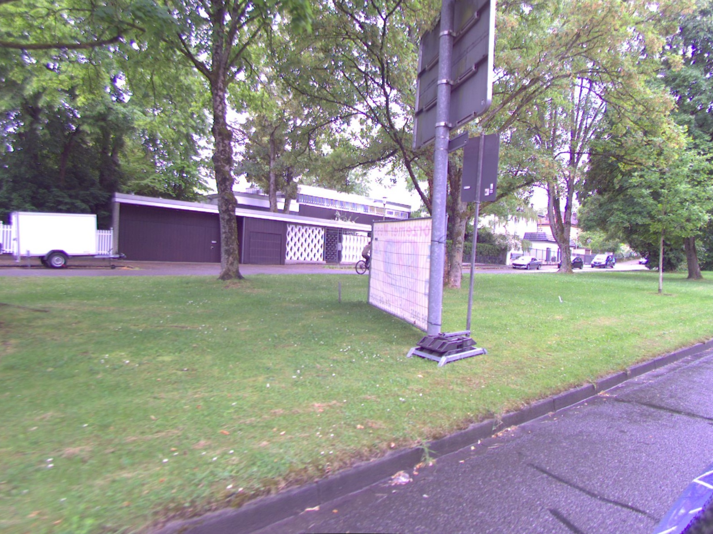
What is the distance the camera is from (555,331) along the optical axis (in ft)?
25.4

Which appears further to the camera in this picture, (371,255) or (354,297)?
(354,297)

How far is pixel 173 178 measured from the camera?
29.5 metres

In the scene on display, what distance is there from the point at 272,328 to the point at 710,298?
16163mm

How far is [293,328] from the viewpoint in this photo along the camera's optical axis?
6.92 meters

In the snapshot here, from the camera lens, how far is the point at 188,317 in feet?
23.9

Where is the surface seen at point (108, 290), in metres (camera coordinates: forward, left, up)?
(9.62, 5.43, -0.49)

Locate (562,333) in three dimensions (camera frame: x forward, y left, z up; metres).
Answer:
(7.66, -3.54, -1.10)

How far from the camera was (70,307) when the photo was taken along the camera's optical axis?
23.3ft

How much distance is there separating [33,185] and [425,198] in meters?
18.4

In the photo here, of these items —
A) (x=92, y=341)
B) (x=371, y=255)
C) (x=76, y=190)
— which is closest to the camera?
(x=92, y=341)

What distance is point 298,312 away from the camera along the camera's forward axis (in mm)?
8238

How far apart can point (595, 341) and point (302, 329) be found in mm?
4682

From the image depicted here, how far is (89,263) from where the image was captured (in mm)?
19798

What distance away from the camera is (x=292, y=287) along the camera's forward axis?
11926mm

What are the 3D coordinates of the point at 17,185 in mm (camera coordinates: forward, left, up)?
(19957, 15454, 3584)

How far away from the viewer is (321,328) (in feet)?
22.5

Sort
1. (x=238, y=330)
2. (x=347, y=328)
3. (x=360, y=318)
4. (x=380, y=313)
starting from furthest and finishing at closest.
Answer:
(x=380, y=313)
(x=360, y=318)
(x=347, y=328)
(x=238, y=330)

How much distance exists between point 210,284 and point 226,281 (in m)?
0.55

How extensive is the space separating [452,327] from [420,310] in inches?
27.1

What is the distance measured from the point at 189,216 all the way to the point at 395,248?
21967 millimetres

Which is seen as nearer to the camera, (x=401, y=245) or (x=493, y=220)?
(x=401, y=245)
